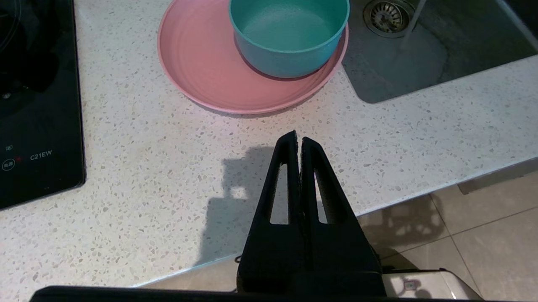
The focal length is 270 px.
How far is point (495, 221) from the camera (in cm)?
96.3
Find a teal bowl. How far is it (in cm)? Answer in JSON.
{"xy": [288, 29], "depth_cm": 30.3}
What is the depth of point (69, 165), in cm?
26.5
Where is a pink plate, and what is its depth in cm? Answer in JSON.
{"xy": [208, 70], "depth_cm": 28.9}
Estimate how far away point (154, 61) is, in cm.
30.4
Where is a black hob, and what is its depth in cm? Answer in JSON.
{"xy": [42, 153], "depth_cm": 27.0}
